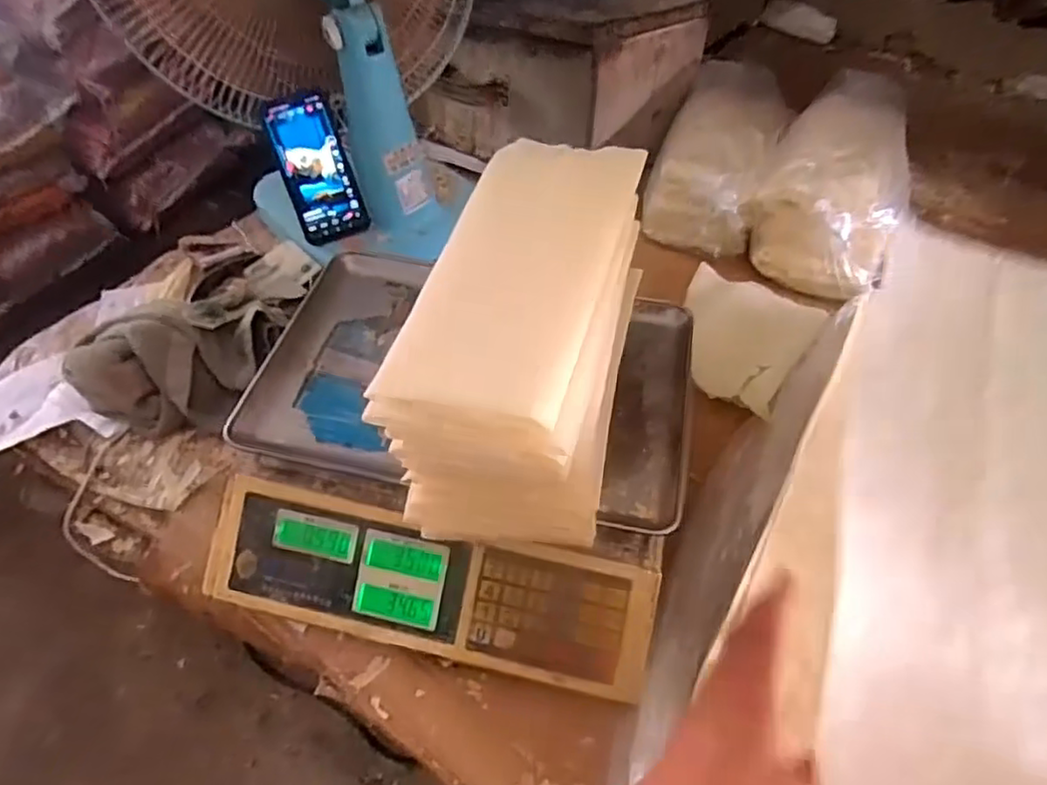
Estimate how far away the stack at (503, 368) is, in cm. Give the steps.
Endpoints: (534, 140), (464, 540)
Physical size ≈ 28.8 cm
Size in the image = √((534 - 464)² + (540 - 140)²) = 406 px
Focal length ≈ 660 px
Distance = focal length · physical size / size in the image = 660 · 28.8 / 406 = 46.8 cm
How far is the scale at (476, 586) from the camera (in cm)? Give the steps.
Endpoints: (222, 429), (662, 543)
Physical size ≈ 37.5 cm
Size in the image = √((662 - 222)² + (543 - 429)²) = 455 px
Distance = focal length · physical size / size in the image = 660 · 37.5 / 455 = 54.4 cm
